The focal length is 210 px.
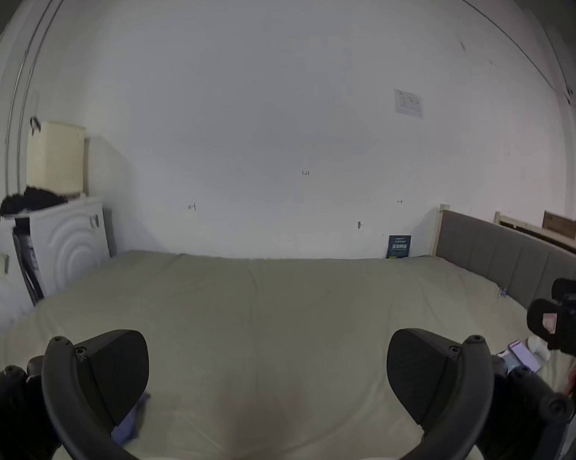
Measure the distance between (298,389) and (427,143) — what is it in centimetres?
148.7

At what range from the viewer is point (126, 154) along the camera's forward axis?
1024 mm

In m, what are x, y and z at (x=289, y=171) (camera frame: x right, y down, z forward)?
(0.009, -0.320, 1.132)

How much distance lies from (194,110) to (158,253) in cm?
85.4

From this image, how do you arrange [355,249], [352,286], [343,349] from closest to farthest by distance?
[343,349], [352,286], [355,249]

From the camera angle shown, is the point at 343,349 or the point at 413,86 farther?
the point at 413,86

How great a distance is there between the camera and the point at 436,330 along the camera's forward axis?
54.0 cm

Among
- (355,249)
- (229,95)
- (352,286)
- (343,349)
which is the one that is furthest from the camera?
(355,249)

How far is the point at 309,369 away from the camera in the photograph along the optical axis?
442 mm

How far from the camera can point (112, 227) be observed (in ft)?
3.68

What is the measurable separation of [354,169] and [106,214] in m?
1.64

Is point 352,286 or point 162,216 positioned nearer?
point 352,286

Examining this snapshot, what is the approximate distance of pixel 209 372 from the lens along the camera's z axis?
39.9 cm

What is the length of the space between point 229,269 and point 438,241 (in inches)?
51.09

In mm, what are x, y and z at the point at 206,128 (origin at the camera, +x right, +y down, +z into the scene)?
(-449, -573, 1040)

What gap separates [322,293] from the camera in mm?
793

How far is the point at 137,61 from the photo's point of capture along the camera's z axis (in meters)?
0.86

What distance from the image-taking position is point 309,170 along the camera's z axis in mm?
1139

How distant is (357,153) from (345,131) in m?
0.14

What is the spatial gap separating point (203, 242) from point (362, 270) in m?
0.90

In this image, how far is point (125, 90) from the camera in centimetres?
90.8

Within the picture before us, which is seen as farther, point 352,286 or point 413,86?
point 413,86

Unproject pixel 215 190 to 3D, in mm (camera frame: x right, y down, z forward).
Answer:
(-404, -223, 1128)
